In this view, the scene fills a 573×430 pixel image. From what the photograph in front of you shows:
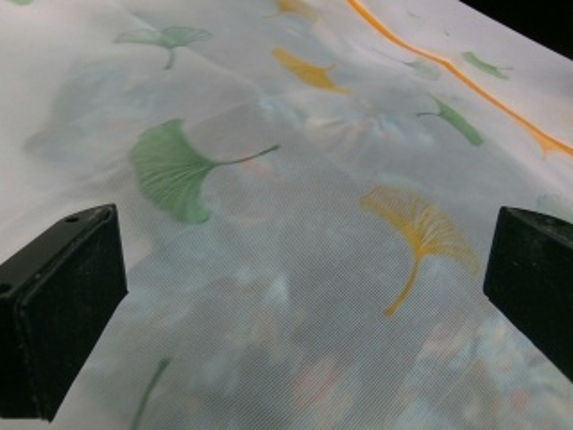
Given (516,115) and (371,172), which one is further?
(516,115)

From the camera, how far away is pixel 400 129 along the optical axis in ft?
0.87

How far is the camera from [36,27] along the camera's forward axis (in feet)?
0.78

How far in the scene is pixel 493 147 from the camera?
0.30 meters

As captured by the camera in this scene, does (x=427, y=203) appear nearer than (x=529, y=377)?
No

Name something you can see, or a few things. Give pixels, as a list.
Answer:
- green leaf (172, 169)
- yellow leaf (419, 230)

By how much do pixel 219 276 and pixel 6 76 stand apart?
169 millimetres

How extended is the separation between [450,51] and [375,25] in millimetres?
82

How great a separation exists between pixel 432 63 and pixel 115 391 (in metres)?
0.37

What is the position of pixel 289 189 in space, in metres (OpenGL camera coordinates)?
(0.001, 0.014, -0.209)

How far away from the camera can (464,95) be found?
347 mm

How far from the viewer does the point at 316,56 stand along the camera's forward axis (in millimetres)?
300

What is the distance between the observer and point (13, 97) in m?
0.20

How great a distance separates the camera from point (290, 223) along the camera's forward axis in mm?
197

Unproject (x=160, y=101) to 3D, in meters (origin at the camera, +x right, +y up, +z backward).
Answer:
(-0.075, 0.067, -0.226)

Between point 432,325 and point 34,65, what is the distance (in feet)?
0.84

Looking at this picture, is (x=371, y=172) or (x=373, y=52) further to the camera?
(x=373, y=52)

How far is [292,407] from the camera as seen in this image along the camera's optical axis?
145mm
